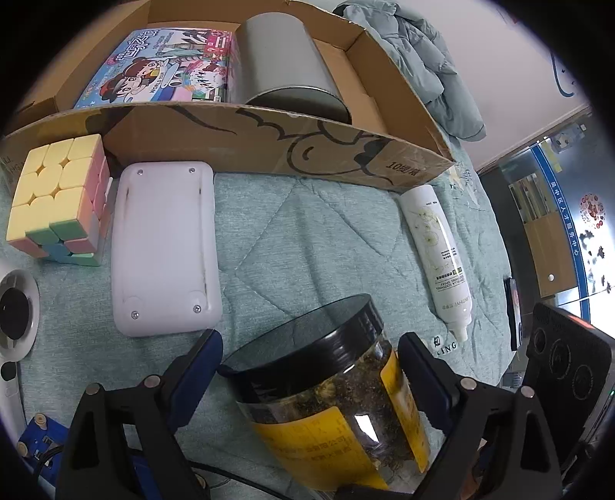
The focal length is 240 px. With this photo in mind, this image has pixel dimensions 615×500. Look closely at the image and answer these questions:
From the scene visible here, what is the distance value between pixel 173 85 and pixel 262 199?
116 millimetres

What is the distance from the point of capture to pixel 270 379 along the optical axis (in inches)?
3.13

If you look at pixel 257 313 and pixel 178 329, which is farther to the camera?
pixel 257 313

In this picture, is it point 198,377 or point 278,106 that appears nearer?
point 198,377

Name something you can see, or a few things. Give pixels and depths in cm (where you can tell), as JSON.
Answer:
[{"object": "white case", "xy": [165, 249], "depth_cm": 10.9}, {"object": "picture box", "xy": [162, 65]}, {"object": "white bottle", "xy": [434, 249], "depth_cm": 21.7}, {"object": "cardboard box", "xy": [269, 135], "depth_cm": 12.6}, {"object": "bed", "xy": [307, 231], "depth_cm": 17.8}, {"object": "pastel cube", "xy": [57, 204]}]

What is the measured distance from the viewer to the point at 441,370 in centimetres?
7.4

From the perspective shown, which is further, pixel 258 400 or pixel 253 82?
pixel 253 82

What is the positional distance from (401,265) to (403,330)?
0.062m

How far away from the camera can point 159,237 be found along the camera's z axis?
109mm

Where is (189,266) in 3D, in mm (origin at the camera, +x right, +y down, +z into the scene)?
(-63, 0, 114)

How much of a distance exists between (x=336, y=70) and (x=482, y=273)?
0.395 metres

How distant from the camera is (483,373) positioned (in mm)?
254

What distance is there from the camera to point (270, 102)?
4.18 inches

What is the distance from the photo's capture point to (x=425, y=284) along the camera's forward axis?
227 mm

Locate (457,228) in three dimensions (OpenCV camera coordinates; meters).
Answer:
(0.223, -0.056, 0.300)

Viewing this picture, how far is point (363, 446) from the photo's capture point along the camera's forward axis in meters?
0.071

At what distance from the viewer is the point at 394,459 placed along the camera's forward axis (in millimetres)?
71

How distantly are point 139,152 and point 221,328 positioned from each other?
0.121m
